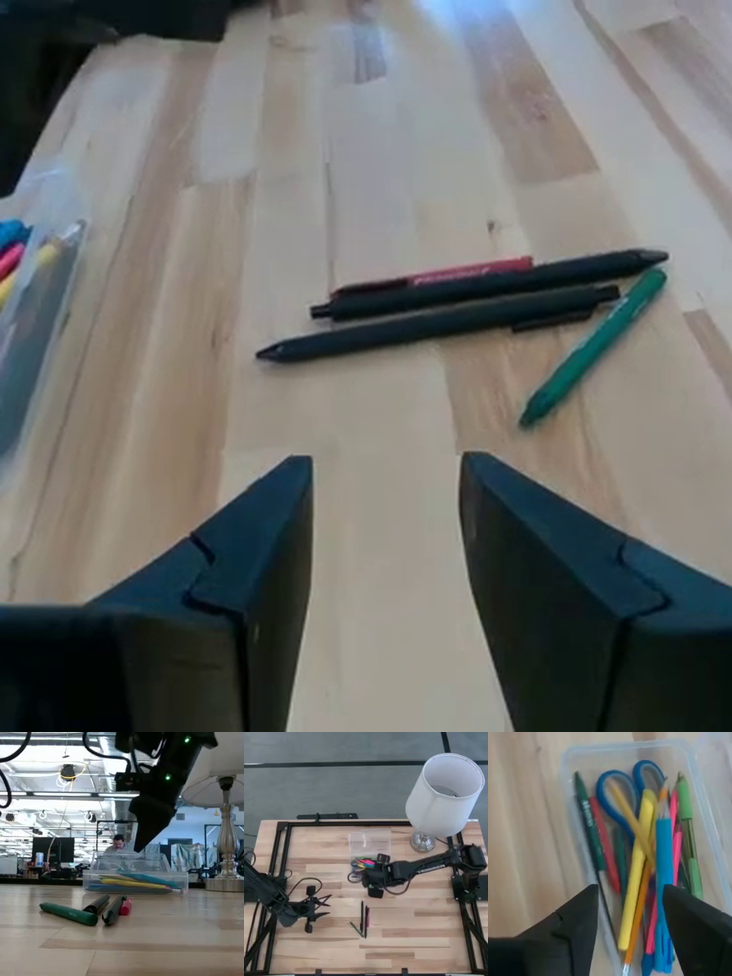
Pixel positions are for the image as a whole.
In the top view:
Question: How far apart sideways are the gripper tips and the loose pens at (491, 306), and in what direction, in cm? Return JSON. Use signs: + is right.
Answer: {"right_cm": 5.3}

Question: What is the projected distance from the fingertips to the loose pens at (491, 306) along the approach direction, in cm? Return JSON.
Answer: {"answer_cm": 15.9}

